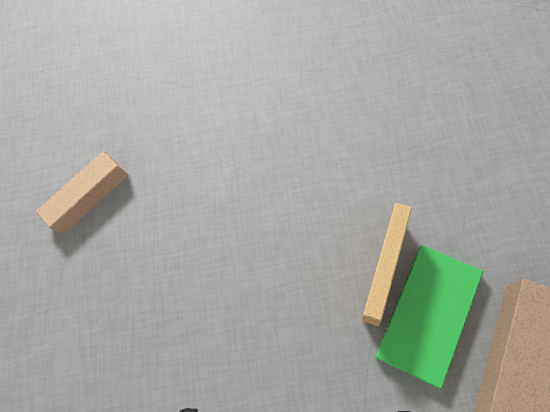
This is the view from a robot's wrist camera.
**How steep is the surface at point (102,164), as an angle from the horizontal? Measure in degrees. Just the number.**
0

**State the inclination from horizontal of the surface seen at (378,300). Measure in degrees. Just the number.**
0

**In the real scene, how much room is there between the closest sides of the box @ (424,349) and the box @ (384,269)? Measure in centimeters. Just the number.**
0.6

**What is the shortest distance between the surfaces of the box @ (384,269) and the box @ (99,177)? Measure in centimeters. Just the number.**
21.5

